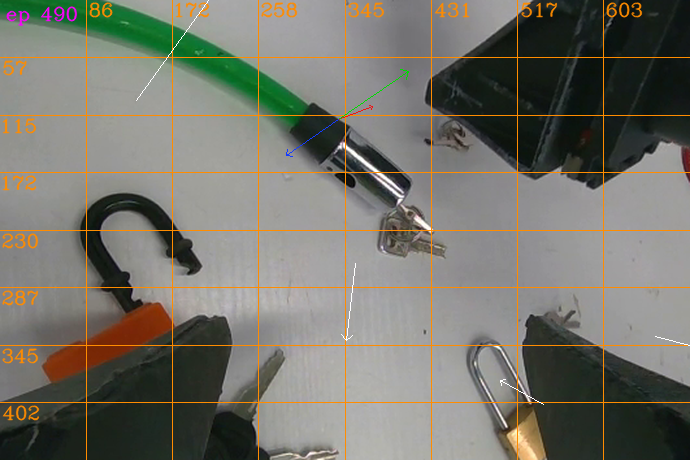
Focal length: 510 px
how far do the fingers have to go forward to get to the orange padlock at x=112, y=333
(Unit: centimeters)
0.9 centimetres
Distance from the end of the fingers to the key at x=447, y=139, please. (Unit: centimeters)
15.8 centimetres
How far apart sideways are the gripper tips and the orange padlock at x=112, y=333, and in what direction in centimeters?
left: 8.8 centimetres
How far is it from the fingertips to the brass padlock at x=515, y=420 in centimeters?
16.3 centimetres
